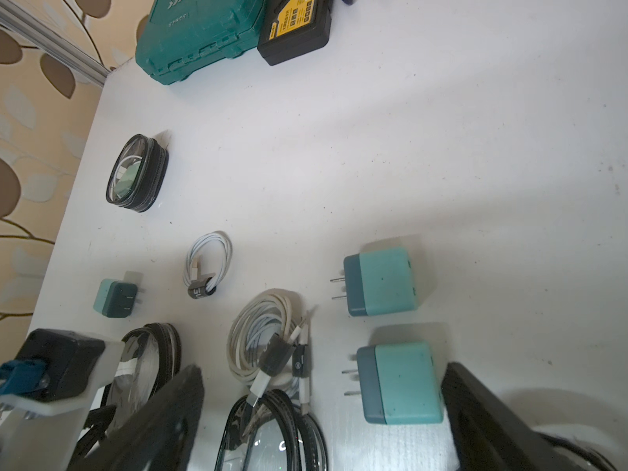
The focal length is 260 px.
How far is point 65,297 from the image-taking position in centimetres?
45.8

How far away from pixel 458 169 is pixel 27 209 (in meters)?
0.795

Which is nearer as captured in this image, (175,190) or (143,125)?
(175,190)

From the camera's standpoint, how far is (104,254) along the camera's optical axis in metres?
0.431

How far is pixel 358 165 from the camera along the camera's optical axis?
0.804 feet

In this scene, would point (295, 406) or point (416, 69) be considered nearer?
point (295, 406)

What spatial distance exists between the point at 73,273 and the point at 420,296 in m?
0.570

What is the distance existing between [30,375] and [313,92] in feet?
1.057

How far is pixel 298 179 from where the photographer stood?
0.274m

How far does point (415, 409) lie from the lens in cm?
15.6

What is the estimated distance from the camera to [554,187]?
17.0cm

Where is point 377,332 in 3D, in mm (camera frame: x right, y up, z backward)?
(48, -68, -200)

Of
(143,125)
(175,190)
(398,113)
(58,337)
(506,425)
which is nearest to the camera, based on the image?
(506,425)

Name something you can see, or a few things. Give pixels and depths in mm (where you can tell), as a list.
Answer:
- coiled cable (268,338)
- teal adapter (398,383): 162 mm
- smaller coil (207,261): 310 mm

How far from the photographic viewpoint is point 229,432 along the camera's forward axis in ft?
0.693

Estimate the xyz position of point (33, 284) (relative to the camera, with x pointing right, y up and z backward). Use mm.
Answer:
(-585, -94, -558)

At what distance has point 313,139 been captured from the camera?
0.280 meters

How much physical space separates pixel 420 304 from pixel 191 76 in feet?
1.587
